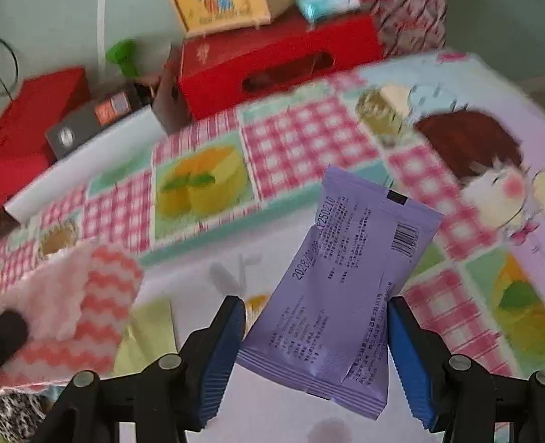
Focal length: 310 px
Q: Distance, the spot at (432, 354) to the spot at (505, 266)? (in centimeters) Leave out the unit.
A: 15.5
Q: Measure the spot at (481, 31) to the spot at (224, 142), straight line. (in centimeters) Leave out the unit.
A: 84.7
Q: Please identify which of the spot at (272, 174) and the spot at (224, 142) is nearest the camera.
A: spot at (272, 174)
Q: Checking: how far is the spot at (505, 266) from my camera right now? (in centimeters) Leave out the unit.
A: 17.2
Q: the depth at the spot at (432, 354)? (in centimeters) Leave out the unit.
A: 7.4
Q: Please compute the straight-line distance between the spot at (154, 405) and the spot at (272, 174). (in centimeters) Leave out the unit.
A: 25.1
Q: How far off is the spot at (99, 4) from whoever took this picture? (in centimeters) Leave out the unit.
A: 46.8
Q: Guess how far the spot at (154, 405) is from the lens. (in centimeters) Leave out the unit.
A: 6.0
